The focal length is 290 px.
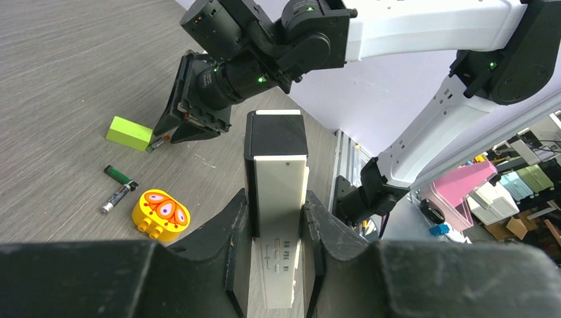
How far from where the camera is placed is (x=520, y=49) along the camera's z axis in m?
0.31

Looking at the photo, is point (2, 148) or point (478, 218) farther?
point (478, 218)

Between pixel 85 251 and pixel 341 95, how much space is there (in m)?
0.80

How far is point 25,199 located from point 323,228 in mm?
333

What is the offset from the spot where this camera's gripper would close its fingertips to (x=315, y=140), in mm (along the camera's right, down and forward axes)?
(93, -66, 579)

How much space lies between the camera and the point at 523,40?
0.983 feet

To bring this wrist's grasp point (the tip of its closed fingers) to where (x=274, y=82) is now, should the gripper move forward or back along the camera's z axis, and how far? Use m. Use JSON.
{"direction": "forward", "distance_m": 0.177}

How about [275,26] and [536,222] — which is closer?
[275,26]

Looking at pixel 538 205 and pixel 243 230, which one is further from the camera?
pixel 538 205

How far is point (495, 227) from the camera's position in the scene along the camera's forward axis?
151.56 inches

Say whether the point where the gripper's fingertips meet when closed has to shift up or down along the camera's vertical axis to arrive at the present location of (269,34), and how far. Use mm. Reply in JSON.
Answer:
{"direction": "up", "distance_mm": 147}

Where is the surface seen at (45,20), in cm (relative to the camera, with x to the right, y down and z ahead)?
(-35.4, -20.9, 42.7)

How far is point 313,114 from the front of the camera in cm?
82.2

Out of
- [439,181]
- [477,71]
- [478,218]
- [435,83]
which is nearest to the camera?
[477,71]

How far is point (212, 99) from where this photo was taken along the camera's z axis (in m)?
0.36

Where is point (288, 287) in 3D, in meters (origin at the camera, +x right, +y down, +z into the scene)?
(0.005, 0.079, 0.176)

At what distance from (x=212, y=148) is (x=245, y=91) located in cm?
17.7

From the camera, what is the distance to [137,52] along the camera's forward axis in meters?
0.51

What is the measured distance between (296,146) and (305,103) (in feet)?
2.35

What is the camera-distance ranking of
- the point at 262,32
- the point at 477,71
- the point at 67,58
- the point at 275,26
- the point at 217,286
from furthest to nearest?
the point at 67,58 → the point at 477,71 → the point at 275,26 → the point at 262,32 → the point at 217,286

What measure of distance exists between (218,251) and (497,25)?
377 mm

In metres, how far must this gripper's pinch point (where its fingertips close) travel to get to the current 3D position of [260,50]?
0.21

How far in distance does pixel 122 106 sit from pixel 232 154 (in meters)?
0.19

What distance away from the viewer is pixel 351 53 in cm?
30.4

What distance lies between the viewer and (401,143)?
47.3 centimetres

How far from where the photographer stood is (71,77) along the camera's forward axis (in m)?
0.40

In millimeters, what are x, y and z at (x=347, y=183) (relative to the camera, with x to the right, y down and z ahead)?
(159, 57, 678)
